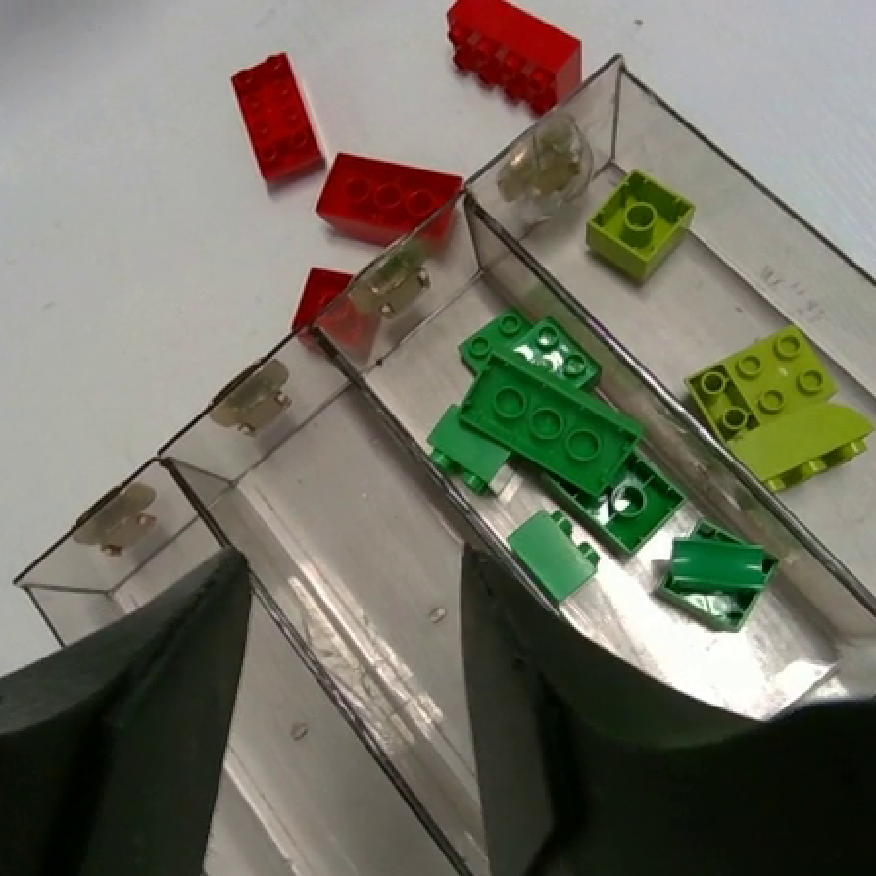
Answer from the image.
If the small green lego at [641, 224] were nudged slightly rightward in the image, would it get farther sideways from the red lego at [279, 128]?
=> yes
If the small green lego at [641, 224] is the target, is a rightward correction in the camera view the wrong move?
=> no
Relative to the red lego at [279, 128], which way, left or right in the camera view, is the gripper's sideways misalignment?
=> right
